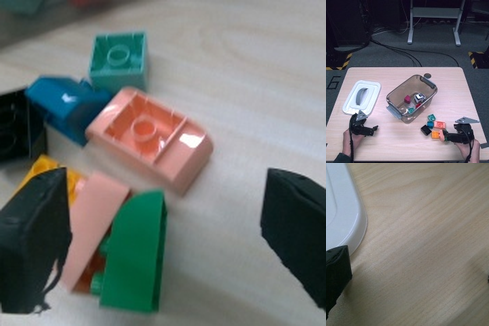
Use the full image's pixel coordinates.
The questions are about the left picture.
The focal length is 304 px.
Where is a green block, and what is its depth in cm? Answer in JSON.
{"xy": [137, 251], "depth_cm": 11.8}
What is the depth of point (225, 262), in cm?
14.1
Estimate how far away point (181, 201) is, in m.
0.157
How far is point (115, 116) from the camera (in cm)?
15.8
